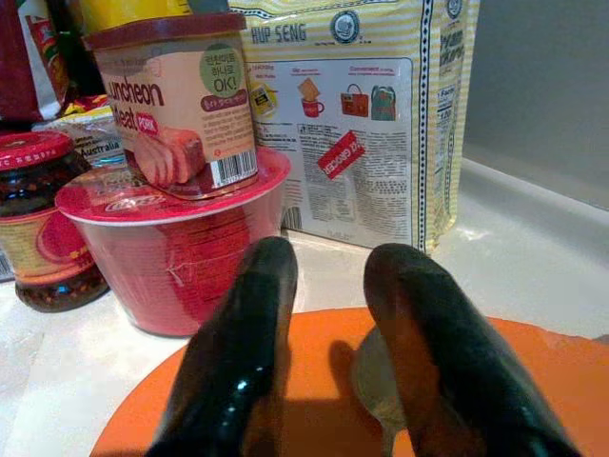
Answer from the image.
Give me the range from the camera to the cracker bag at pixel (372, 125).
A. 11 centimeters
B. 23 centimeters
B
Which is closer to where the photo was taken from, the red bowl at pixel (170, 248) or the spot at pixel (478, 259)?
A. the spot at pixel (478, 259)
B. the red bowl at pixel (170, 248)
B
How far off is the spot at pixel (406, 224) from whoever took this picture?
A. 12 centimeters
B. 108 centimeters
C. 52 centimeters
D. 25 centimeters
D
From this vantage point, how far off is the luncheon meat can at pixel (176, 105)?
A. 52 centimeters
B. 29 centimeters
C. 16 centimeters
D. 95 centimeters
C
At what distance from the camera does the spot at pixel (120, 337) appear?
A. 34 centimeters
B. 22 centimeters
B
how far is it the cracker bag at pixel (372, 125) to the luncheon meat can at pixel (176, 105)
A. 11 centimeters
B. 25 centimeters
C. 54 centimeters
A
